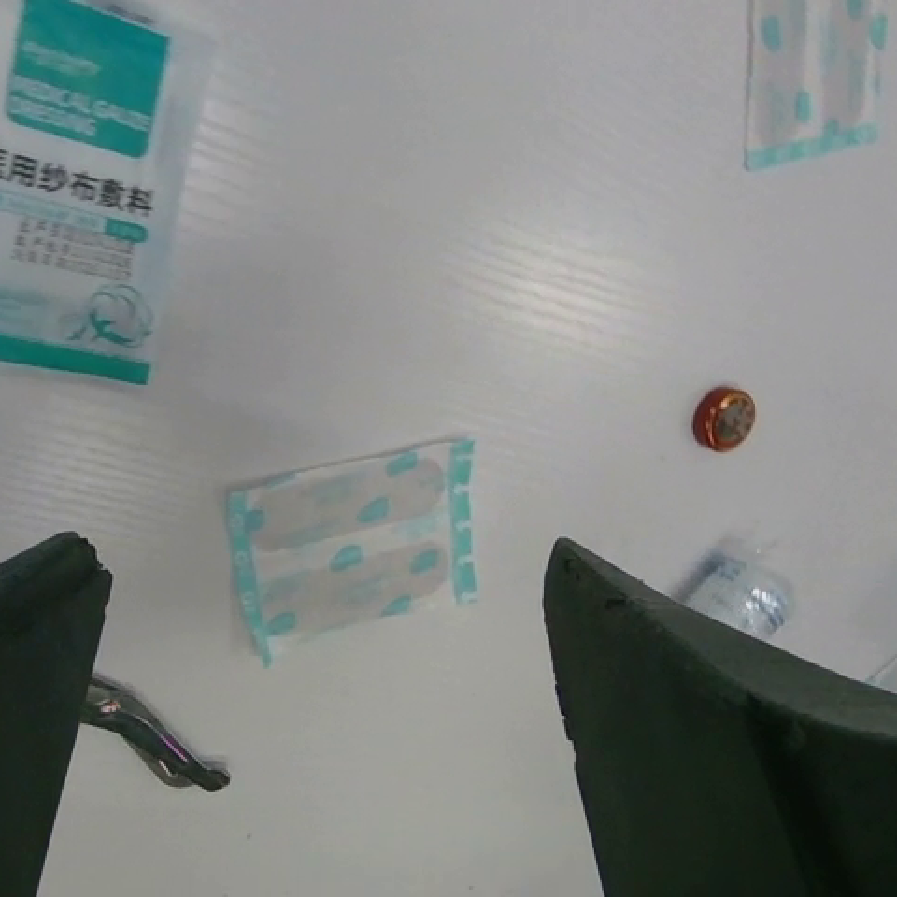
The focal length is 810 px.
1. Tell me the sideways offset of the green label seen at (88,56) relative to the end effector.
left 2.4 in
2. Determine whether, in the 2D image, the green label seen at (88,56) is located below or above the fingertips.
above
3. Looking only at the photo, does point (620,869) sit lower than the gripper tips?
yes
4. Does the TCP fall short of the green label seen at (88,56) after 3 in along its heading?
yes
